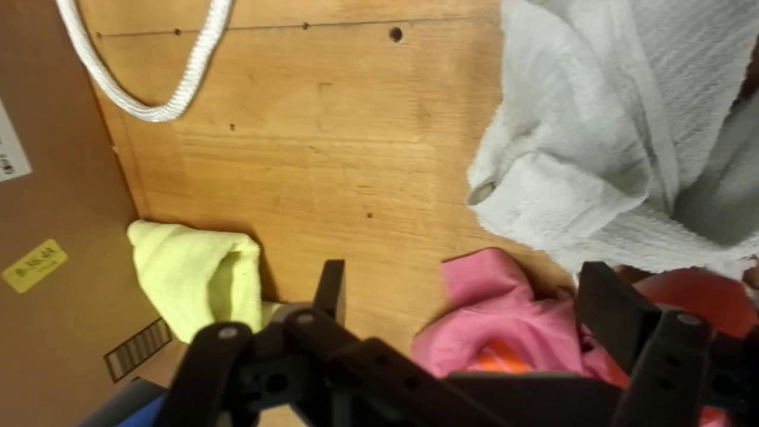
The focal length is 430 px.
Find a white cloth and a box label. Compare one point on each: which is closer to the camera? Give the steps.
White cloth: pixel (612, 179), depth ≈ 21.0 cm
Box label: pixel (43, 260), depth ≈ 40.7 cm
Comparison: 21.0 < 40.7
Answer: white cloth
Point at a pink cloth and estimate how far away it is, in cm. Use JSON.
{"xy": [499, 315], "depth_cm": 29.5}
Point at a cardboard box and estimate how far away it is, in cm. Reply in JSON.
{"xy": [75, 304], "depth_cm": 43.4}
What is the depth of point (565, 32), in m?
0.203
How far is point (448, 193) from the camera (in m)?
0.314
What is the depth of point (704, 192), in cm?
22.1
